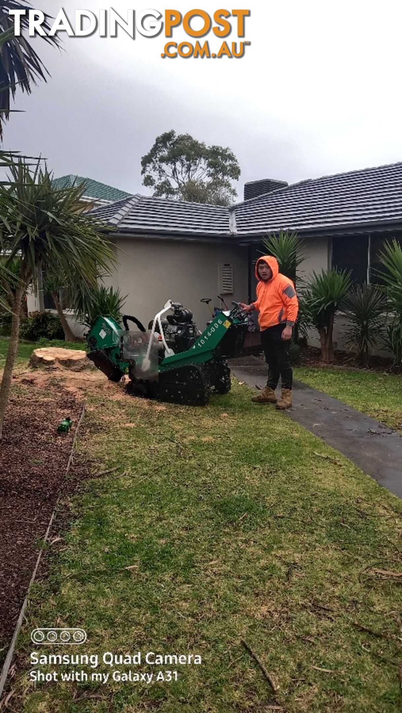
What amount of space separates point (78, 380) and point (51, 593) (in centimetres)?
546

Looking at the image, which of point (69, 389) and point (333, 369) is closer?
point (69, 389)

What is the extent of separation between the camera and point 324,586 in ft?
9.13

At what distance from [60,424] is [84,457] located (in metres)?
0.82

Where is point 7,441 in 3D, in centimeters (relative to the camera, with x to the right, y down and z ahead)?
(-180, 79, 464)

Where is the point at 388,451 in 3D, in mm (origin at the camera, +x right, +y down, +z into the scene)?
(1901, 957, 5059)

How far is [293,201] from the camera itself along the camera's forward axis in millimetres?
13594

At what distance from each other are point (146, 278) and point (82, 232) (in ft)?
26.1

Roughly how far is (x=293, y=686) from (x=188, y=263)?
1147 centimetres

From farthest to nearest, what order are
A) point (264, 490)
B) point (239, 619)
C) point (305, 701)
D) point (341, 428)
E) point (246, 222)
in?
point (246, 222)
point (341, 428)
point (264, 490)
point (239, 619)
point (305, 701)

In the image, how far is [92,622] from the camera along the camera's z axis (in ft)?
8.04

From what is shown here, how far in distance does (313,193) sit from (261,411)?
9.10 meters

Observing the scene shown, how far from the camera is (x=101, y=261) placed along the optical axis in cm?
455

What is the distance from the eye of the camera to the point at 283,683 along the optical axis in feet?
6.98

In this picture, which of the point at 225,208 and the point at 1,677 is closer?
the point at 1,677

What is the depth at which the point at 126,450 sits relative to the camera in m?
4.90

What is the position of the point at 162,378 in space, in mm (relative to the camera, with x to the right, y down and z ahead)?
(-508, 291, 6633)

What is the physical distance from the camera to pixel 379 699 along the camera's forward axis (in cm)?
206

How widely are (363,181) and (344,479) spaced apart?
10.7 m

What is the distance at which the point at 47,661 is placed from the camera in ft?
7.29

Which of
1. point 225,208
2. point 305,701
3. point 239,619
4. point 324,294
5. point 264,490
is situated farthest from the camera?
point 225,208

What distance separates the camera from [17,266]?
697cm

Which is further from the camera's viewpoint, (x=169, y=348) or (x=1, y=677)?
(x=169, y=348)
